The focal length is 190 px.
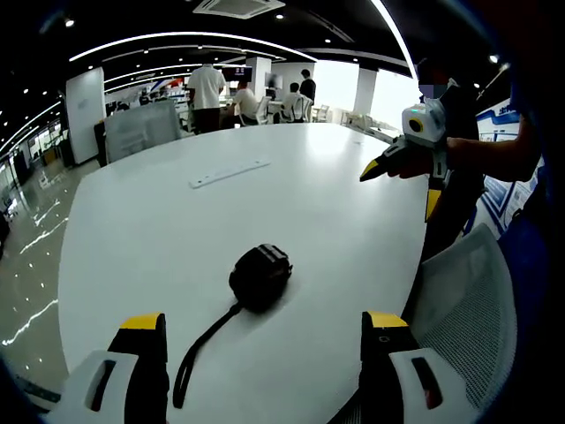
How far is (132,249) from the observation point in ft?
1.01

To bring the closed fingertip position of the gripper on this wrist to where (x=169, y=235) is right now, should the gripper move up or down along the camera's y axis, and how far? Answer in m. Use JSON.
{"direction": "up", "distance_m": 0.033}

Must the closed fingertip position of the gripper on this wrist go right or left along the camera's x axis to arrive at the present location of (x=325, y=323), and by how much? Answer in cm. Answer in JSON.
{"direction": "right", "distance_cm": 7.1}

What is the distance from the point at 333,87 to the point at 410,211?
218.30 inches

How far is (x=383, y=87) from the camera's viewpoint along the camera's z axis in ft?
10.30

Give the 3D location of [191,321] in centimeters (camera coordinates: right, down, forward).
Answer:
(-11.9, 14.3, 22.5)

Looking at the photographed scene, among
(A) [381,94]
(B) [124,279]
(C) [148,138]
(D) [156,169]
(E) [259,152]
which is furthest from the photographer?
(A) [381,94]

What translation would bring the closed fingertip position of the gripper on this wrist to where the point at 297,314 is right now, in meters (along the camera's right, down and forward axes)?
(0.030, 0.074, 0.134)

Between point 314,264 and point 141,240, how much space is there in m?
0.35

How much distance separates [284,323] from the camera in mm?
238

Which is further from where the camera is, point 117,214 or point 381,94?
point 381,94

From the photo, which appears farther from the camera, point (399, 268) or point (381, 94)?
point (381, 94)

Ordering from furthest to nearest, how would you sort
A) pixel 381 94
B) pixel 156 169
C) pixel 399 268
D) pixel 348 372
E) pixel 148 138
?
pixel 381 94, pixel 148 138, pixel 156 169, pixel 399 268, pixel 348 372

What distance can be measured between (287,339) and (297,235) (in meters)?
0.20

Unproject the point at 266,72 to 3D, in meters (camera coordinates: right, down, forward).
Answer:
(-0.228, -4.540, 4.353)

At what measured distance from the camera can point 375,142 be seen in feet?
3.69

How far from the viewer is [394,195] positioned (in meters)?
0.54

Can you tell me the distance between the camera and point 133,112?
71.4cm

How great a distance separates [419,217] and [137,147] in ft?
4.54

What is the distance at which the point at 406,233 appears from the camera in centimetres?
39.5

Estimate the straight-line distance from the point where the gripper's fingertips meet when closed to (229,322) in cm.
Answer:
15.8

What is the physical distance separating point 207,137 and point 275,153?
1.425 feet

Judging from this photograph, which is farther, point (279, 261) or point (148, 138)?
point (148, 138)

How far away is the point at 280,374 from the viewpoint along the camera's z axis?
181 millimetres

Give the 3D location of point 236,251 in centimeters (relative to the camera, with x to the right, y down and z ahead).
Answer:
(-6.8, 5.1, 33.1)

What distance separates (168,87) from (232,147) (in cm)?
569.9

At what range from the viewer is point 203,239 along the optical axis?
346 millimetres
